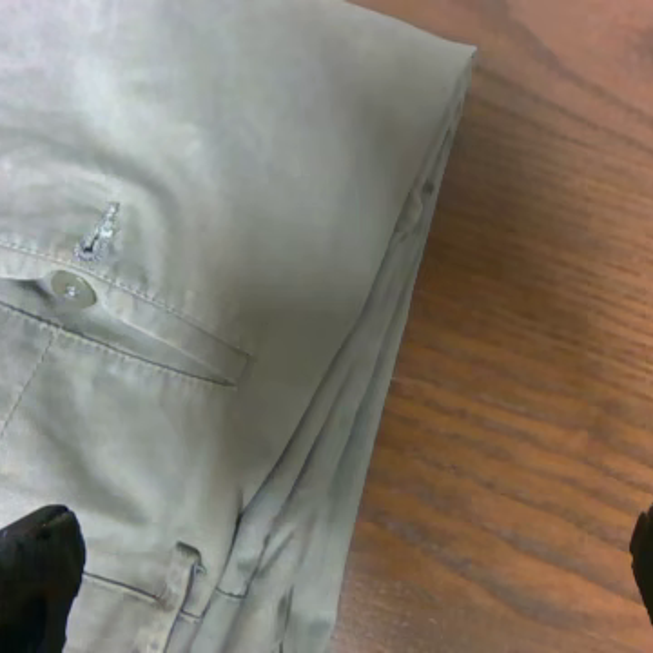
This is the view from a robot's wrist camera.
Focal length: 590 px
Query: Would a 70 millimetres advance of the TCP along its approach vector fall short of the small button seen at (71,289)?
Result: yes
Query: For the next grasp on the small button seen at (71,289), shift left or shift right?
Result: left
